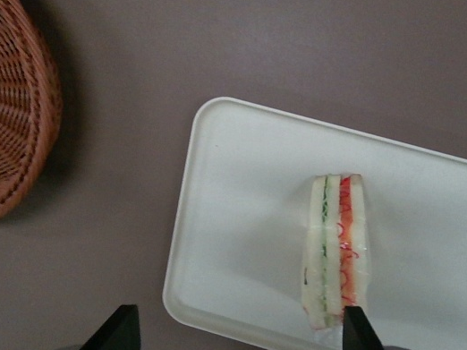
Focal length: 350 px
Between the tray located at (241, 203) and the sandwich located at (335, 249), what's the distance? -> 0.114 m
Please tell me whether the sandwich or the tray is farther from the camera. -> The tray
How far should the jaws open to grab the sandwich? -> 0.060 m
